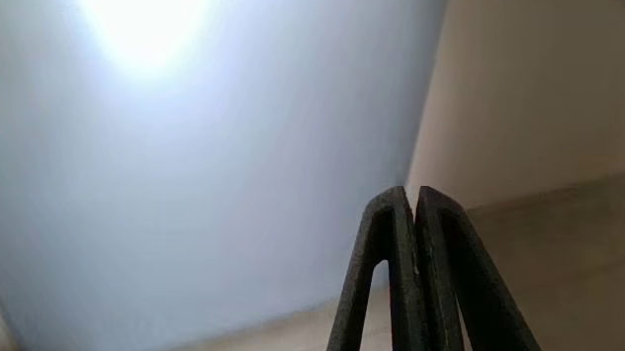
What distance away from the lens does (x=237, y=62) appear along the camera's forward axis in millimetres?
754

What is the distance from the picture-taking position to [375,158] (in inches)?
37.44

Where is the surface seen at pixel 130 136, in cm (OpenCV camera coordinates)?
(-21.2, -4.3, 76.9)

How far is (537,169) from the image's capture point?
51.23 inches

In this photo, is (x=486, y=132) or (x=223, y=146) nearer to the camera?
(x=223, y=146)

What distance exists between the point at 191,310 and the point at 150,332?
0.076 meters

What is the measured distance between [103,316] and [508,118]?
2.502 ft

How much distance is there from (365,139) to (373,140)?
1.4cm

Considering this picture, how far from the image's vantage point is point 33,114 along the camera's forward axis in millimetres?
706

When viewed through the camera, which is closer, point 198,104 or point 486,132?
point 198,104

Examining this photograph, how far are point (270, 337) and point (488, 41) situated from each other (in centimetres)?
62.6

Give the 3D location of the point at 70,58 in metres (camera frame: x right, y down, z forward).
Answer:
(-0.245, -0.117, 0.679)

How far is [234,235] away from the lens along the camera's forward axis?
95.2cm

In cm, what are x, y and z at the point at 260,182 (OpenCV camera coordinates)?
(-7.1, 1.1, 89.7)

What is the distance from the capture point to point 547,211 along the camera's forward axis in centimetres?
140.0

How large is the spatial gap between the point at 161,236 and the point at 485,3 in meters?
0.572

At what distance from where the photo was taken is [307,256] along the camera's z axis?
1.053 meters

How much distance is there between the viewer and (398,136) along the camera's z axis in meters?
0.936

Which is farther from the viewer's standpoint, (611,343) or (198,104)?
(611,343)

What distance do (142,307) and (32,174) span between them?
0.316 metres

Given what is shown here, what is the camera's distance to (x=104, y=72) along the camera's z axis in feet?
2.304
